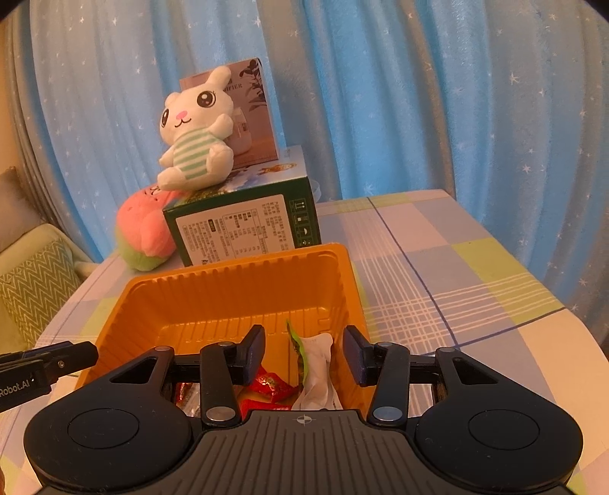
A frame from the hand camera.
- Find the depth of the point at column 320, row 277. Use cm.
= 30.0
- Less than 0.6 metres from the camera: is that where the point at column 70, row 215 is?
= Nope.
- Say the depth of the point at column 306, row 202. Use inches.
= 13.9
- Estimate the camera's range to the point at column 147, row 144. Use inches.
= 27.2
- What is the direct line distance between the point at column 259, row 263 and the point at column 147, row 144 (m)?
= 0.666
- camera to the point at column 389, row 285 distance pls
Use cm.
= 33.9
